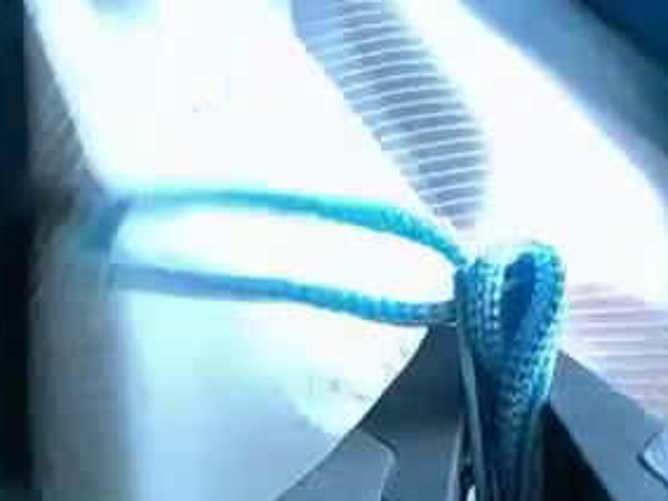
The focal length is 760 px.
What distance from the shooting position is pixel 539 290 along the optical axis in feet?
0.27

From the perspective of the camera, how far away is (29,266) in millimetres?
168

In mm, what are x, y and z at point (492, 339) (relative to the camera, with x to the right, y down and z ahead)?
(18, 10, 83)

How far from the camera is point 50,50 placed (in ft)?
0.56

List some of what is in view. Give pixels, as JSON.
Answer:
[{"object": "pale pouch", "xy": [370, 118]}]

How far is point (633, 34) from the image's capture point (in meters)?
0.25

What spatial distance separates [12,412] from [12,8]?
0.09 meters

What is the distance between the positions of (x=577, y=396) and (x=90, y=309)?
0.11 m

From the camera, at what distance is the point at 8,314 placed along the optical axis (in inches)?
6.46

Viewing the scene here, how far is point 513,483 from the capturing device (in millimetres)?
79

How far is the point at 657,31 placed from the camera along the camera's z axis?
25.3 cm

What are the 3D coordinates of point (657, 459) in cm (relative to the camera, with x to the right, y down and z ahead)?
(2.9, 1.9, 6.5)

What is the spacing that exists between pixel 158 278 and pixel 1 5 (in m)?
0.08

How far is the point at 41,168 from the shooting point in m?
0.17

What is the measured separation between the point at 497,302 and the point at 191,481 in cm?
8.4
